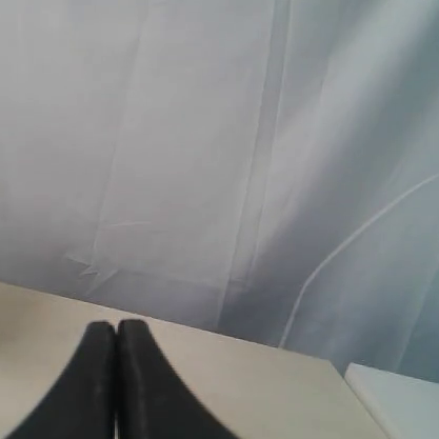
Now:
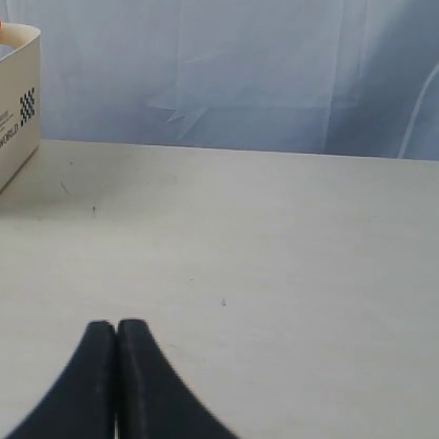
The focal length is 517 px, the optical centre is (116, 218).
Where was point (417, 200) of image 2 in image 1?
[290, 393]
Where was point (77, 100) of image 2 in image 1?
out of view
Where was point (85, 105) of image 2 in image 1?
[5, 246]
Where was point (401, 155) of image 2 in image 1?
[282, 344]
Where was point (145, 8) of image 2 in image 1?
[77, 174]
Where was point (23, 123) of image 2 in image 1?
out of view
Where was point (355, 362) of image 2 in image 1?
out of view
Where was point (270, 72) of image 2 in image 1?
[177, 249]
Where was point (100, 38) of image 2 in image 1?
[32, 189]
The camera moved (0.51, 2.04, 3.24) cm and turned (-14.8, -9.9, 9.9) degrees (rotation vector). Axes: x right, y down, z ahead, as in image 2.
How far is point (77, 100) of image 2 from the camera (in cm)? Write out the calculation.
Same point in image 1: out of view, so can't triangulate
Depth ≈ 79.0 cm
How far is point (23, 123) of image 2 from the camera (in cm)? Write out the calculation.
Same point in image 1: out of view, so can't triangulate
Depth ≈ 59.2 cm
